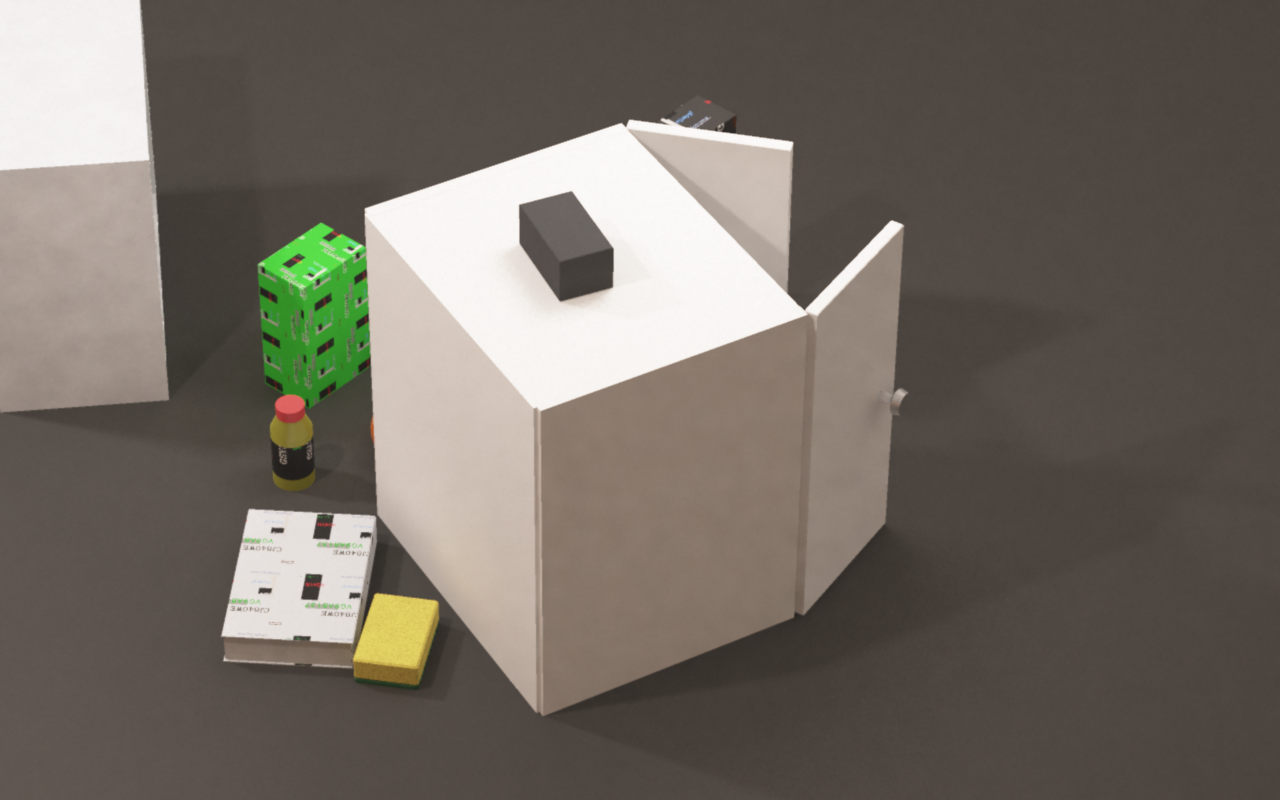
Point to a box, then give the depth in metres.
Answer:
[566, 246], 3.919 metres

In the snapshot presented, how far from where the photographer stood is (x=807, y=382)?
3.98 metres

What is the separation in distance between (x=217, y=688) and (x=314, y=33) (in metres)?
1.14

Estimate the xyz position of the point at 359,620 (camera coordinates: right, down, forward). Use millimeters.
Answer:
(-282, 221, 4132)

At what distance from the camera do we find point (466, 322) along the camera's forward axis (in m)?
3.91

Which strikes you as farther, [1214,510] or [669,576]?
[1214,510]

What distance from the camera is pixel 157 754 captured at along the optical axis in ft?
13.16

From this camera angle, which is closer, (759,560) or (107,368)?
(759,560)

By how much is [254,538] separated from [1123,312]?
1023 mm

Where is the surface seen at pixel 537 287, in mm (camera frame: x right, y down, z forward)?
(-98, -108, 3949)

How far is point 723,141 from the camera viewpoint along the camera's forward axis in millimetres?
4136

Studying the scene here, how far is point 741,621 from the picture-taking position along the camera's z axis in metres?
4.13

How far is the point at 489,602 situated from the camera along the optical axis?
407.7 cm

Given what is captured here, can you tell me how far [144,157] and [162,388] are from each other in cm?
30.4

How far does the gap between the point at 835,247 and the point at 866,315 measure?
62.1cm

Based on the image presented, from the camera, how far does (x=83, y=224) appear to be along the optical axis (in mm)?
4264

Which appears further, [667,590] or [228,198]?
[228,198]

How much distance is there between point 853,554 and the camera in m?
4.23
